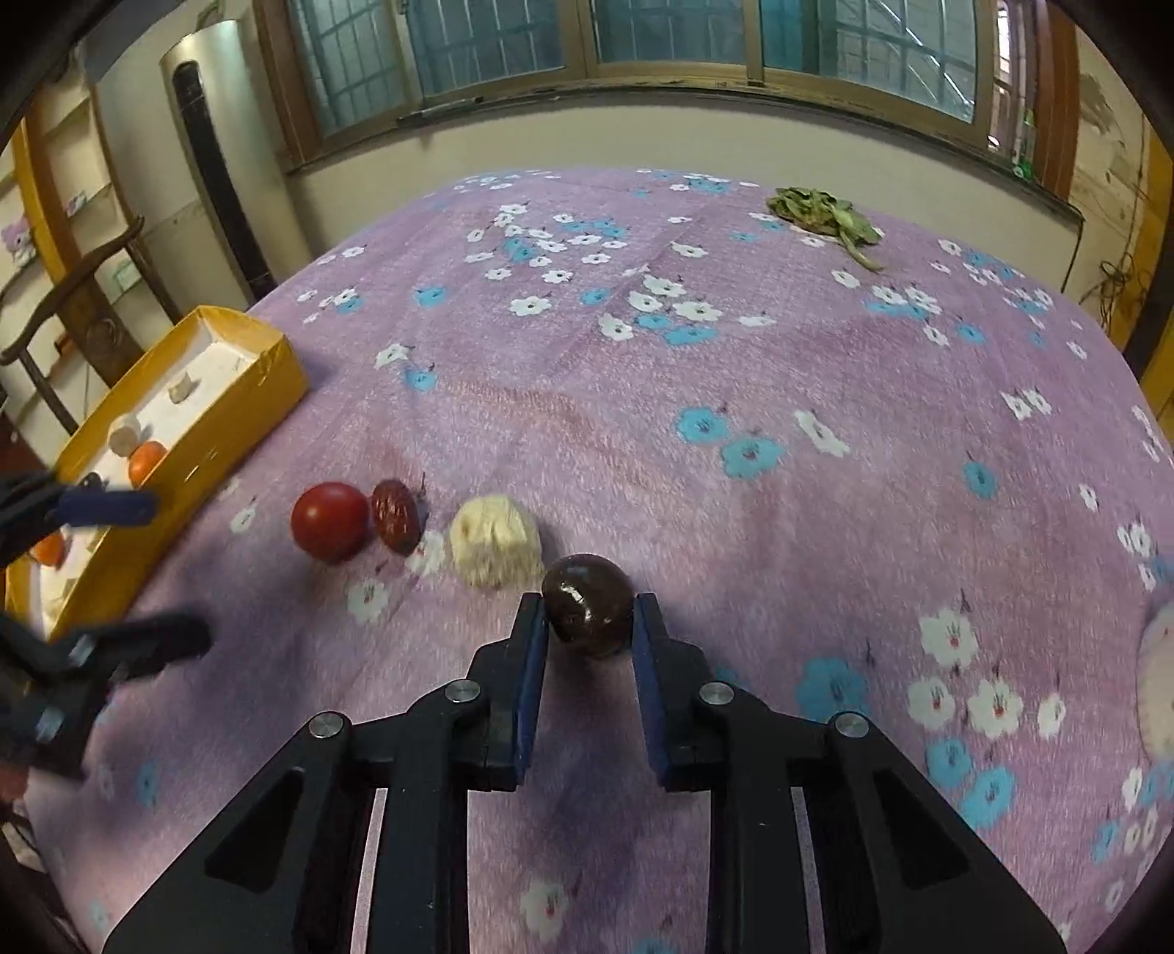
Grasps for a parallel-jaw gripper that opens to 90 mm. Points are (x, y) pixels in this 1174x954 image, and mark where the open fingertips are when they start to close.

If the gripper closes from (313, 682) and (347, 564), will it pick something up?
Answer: No

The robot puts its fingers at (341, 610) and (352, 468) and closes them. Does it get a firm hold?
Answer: Yes

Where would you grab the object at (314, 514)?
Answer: [[355, 581], [367, 482]]

